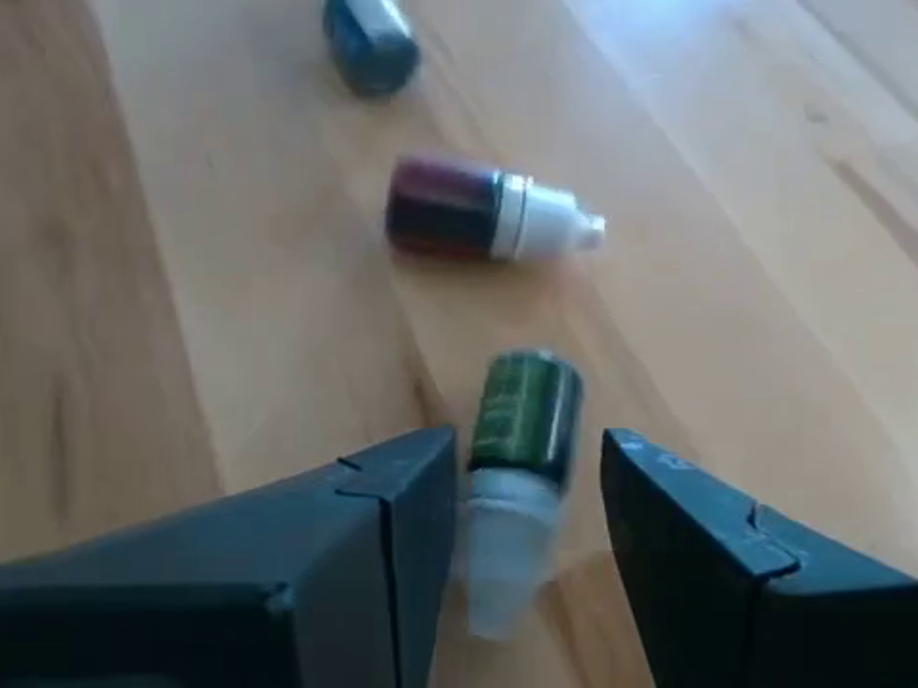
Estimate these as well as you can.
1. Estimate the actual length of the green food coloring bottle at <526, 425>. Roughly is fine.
5 cm
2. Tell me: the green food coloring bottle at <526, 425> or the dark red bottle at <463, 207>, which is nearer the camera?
the green food coloring bottle
